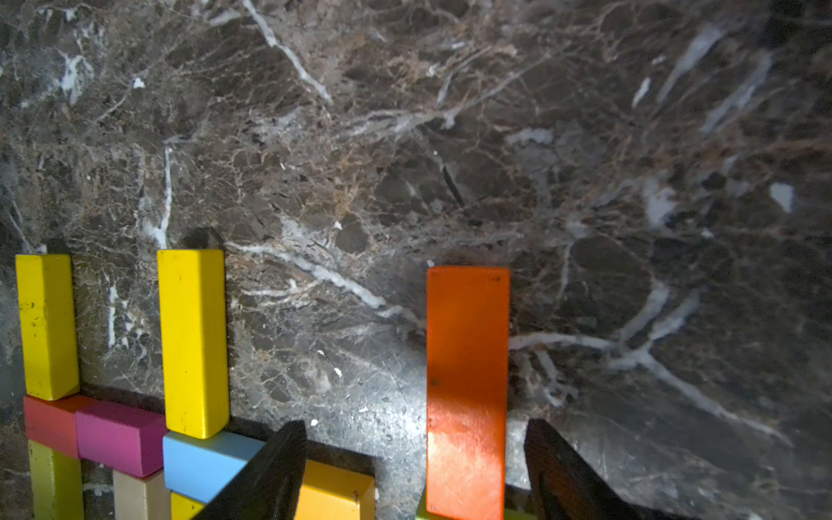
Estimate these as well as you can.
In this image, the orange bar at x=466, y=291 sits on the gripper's right.
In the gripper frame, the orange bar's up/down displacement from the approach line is 3 centimeters up.
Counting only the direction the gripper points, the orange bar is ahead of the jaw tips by 3 centimeters.
